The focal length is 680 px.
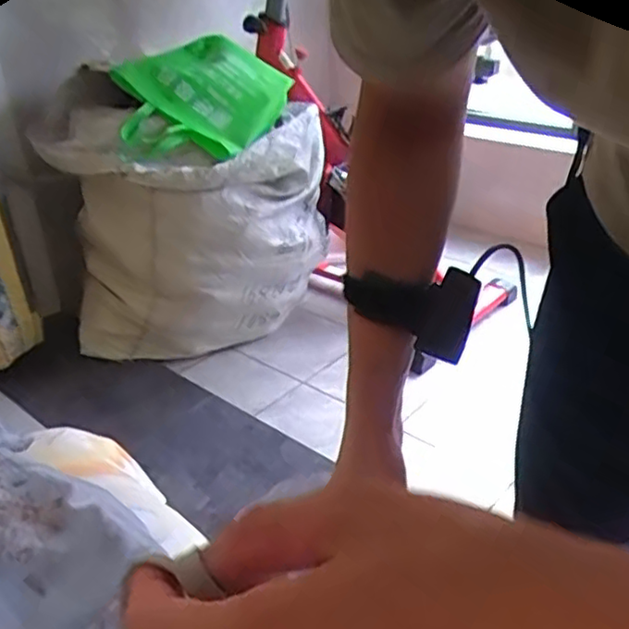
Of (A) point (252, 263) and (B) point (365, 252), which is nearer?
(B) point (365, 252)

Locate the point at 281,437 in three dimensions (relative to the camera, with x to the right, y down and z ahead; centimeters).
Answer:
(-7.7, 28.7, 158.1)

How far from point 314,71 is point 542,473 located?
1.749 meters

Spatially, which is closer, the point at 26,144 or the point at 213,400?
the point at 213,400

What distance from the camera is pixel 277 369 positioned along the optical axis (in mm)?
1863

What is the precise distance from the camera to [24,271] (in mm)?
2091

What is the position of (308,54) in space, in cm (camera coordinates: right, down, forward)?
(-1.9, -82.1, 212.8)

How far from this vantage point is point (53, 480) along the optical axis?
70.3 cm

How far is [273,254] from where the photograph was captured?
5.987 feet

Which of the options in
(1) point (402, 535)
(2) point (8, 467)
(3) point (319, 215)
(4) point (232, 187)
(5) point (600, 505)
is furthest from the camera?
(3) point (319, 215)

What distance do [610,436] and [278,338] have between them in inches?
56.50

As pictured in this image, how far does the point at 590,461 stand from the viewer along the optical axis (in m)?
0.645

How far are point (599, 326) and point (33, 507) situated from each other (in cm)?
58.8

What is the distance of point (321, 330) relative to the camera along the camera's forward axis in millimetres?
1996

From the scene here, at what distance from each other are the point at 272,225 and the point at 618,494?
1.266m

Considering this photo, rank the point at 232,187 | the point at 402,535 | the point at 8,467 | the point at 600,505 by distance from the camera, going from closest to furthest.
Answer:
1. the point at 402,535
2. the point at 600,505
3. the point at 8,467
4. the point at 232,187

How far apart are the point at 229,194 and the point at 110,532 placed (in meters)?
1.133

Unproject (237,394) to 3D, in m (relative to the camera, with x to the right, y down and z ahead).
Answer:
(-0.201, 0.208, 1.759)

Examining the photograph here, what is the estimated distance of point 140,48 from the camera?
191.3cm

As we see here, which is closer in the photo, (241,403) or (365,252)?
(365,252)

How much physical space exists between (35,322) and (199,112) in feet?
2.693

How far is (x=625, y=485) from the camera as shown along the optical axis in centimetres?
64.0

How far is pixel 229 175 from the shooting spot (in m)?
1.696
